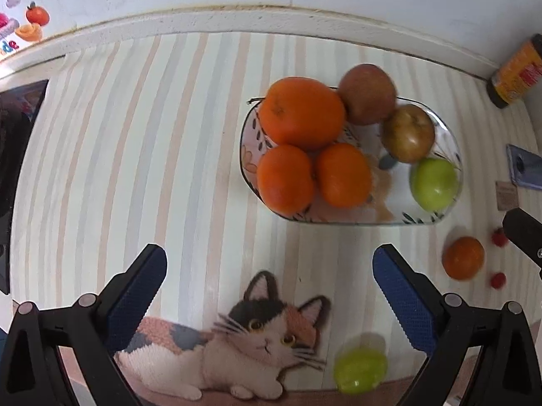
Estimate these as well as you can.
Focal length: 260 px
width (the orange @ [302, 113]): 0.08 meters
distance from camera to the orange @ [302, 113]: 0.22 meters
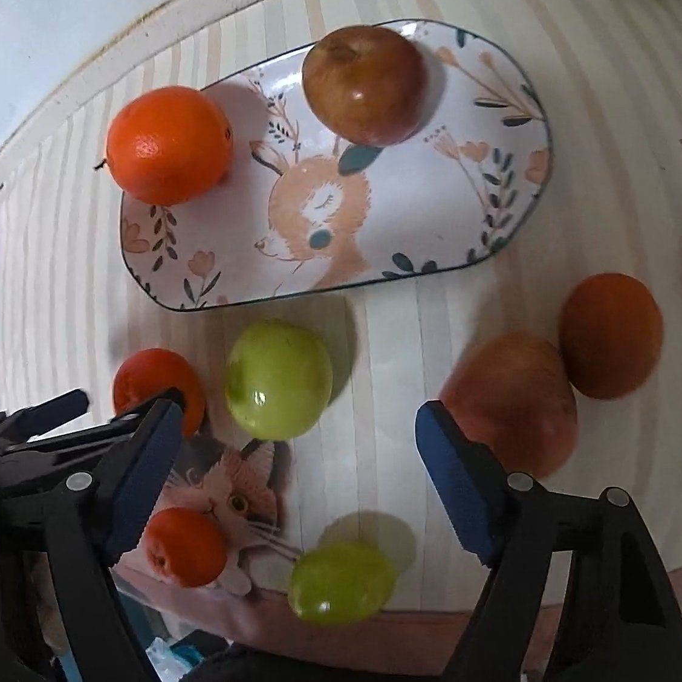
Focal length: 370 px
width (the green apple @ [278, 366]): 0.05 meters
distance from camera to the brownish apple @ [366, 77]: 0.14 meters
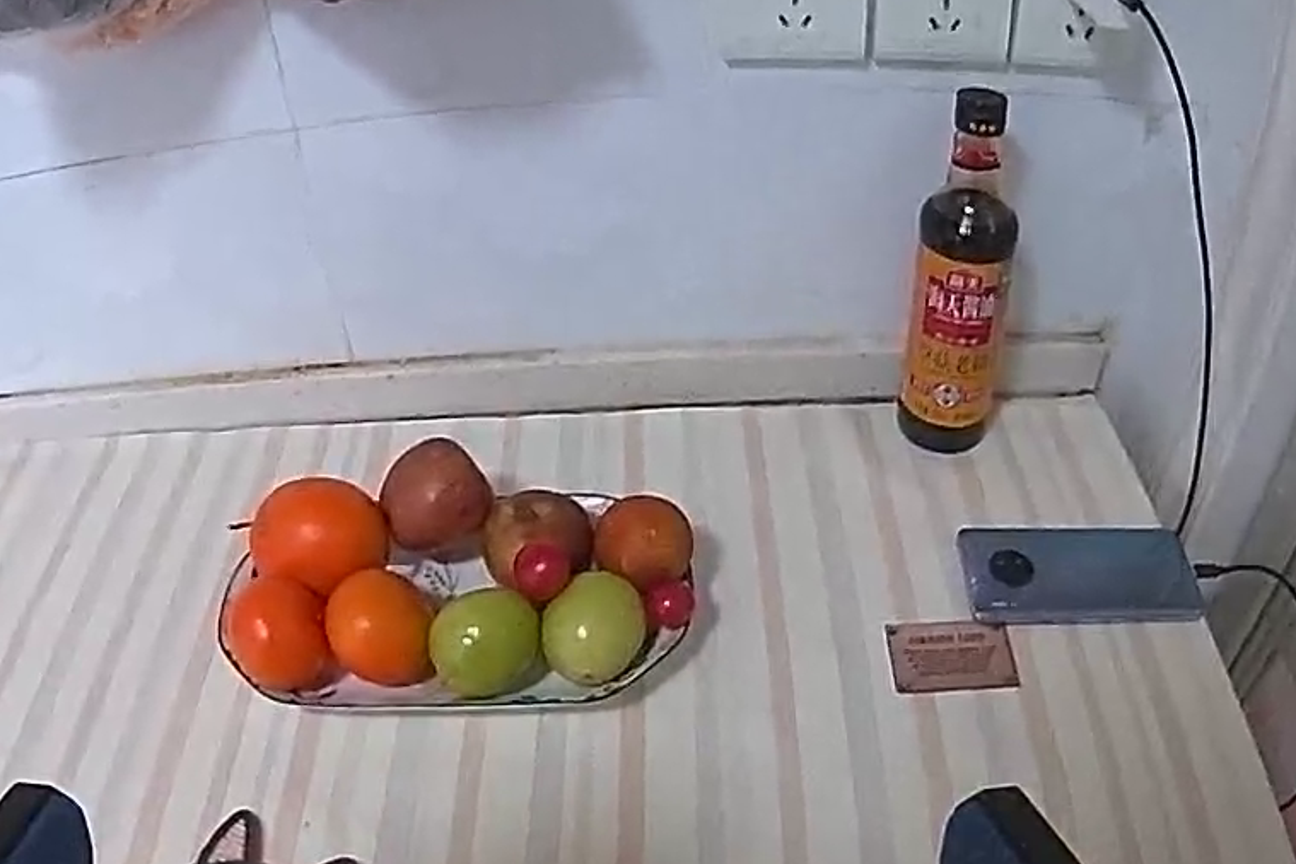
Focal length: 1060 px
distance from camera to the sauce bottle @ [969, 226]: 0.57 meters
